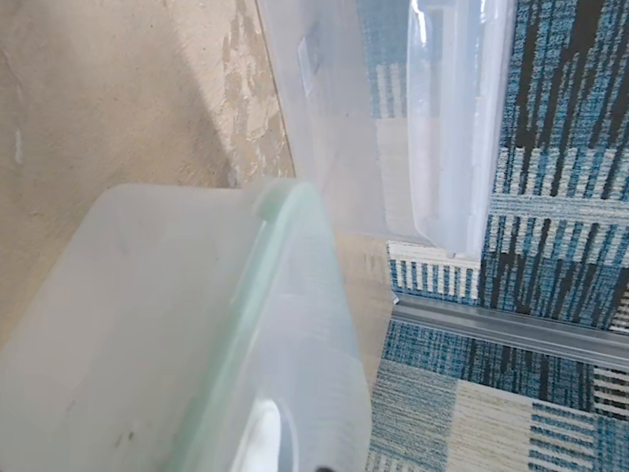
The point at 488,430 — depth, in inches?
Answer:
29 in
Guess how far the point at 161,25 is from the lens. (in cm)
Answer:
17 cm
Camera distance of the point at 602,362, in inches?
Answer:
30 in
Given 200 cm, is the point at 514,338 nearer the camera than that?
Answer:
yes
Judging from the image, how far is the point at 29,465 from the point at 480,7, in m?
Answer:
0.22 m
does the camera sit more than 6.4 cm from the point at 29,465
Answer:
yes
